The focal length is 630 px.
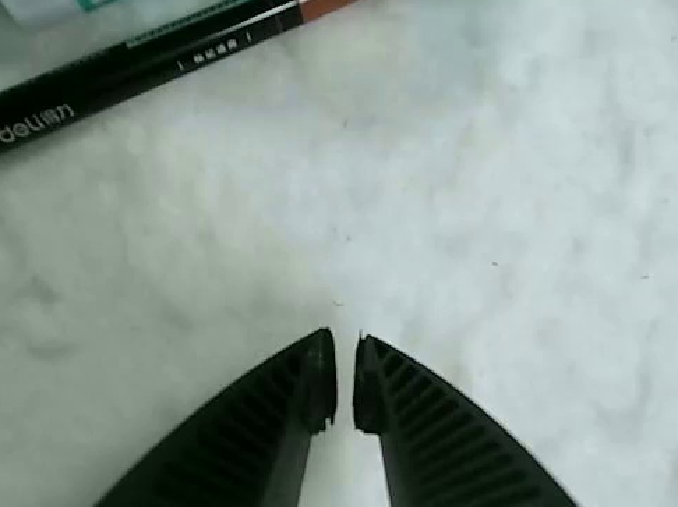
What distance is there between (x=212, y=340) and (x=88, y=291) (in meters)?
0.03

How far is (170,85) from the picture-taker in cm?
15.0

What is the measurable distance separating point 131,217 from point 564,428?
110mm

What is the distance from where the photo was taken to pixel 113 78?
0.14 metres

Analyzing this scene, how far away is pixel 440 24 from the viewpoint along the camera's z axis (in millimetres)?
150

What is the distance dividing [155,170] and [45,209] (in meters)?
0.03

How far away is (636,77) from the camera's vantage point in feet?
0.49

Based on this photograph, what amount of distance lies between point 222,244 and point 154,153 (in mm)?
26

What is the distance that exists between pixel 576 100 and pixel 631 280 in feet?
0.15

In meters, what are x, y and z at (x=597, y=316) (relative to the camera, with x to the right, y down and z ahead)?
(0.061, 0.015, 0.143)

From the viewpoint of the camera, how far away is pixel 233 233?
0.15 m

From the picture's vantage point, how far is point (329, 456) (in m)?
0.14

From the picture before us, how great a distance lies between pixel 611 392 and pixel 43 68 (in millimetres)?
149

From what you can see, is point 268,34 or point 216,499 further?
point 268,34

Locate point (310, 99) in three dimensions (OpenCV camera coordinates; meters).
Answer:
(-0.007, -0.036, 0.150)

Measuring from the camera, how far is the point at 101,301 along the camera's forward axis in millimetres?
144

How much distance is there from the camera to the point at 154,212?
0.15 m

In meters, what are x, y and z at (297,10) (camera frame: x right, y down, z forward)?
(-0.009, -0.054, 0.145)

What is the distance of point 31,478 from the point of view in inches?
5.49

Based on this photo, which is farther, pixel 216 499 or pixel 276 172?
pixel 276 172
